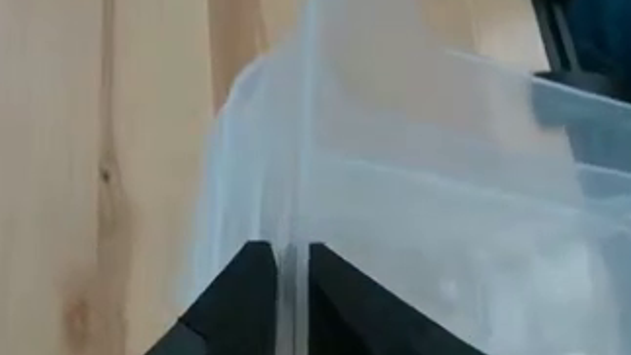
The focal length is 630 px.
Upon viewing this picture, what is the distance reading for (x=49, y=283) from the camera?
0.712 feet

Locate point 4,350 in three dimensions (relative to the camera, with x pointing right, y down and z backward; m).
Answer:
(-0.106, 0.059, -0.203)

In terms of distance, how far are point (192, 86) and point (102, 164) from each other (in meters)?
0.05

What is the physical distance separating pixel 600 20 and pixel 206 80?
586mm

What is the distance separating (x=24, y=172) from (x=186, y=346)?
188 mm

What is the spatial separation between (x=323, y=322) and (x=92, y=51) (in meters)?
0.21

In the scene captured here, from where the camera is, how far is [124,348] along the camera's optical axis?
0.22 meters

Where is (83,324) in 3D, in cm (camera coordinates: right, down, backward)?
(-8.3, 5.3, -21.7)

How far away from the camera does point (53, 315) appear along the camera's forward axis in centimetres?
21.4

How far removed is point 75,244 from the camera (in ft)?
0.74

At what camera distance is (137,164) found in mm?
247

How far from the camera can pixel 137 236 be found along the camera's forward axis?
0.24 meters

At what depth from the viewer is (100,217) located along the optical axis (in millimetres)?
233

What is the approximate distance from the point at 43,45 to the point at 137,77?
41 millimetres

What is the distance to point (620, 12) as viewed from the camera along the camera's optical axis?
0.72 meters

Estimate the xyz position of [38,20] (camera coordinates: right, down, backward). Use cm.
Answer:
(-11.7, -6.6, -25.1)

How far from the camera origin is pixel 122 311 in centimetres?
22.4
